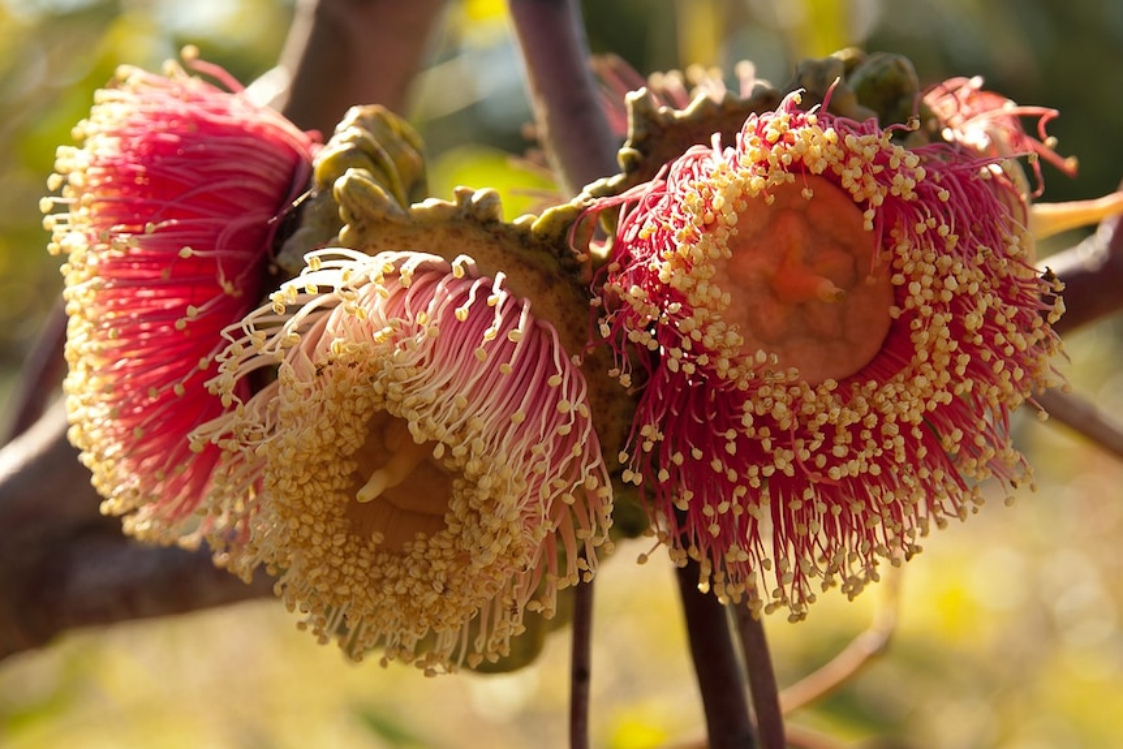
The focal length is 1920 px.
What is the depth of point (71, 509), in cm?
40.4
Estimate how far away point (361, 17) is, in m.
0.43
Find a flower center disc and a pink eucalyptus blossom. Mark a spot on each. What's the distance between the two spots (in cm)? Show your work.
Flower center disc: at (809, 283), depth ≈ 28.4 cm
Pink eucalyptus blossom: at (820, 348), depth ≈ 29.1 cm
Gap across the image ≈ 1.0 cm
Depth gap = 29.1 − 28.4 = 0.7 cm
Straight-line distance = √(gap across the image² + depth gap²) = √(1.0² + 0.7²) = 1.2 cm
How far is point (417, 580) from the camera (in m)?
0.28
